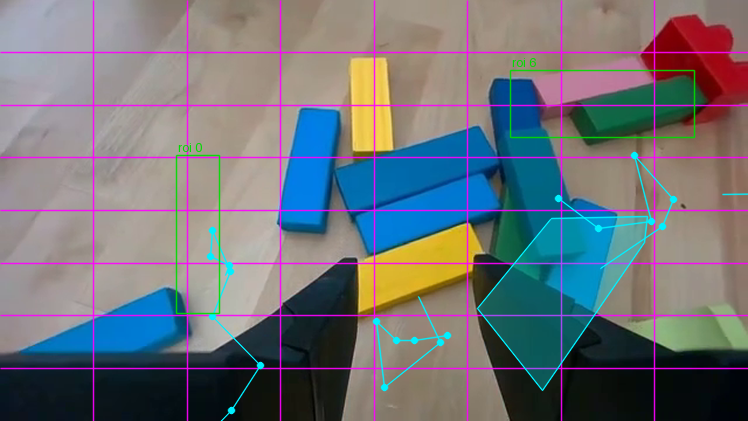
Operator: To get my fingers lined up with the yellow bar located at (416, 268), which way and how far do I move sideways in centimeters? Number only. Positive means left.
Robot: -0.9
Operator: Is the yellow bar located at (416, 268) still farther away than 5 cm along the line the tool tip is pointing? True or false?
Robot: true
